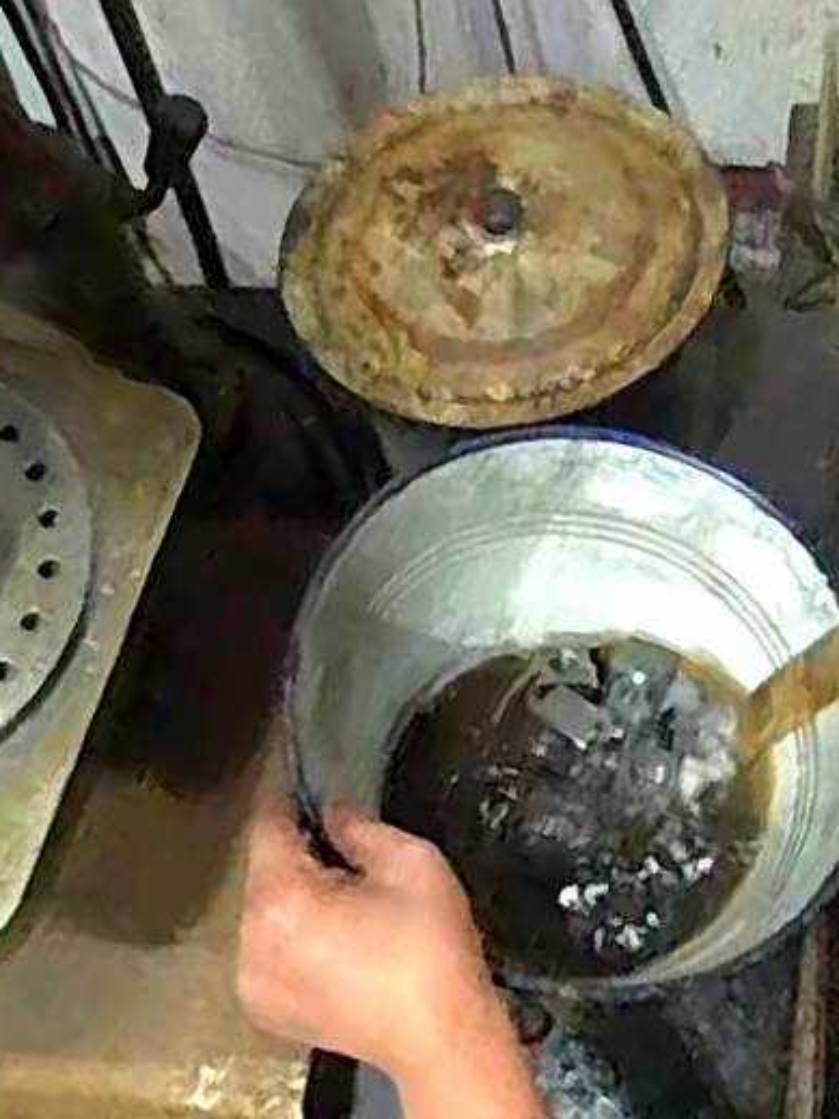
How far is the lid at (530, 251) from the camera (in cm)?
74.1
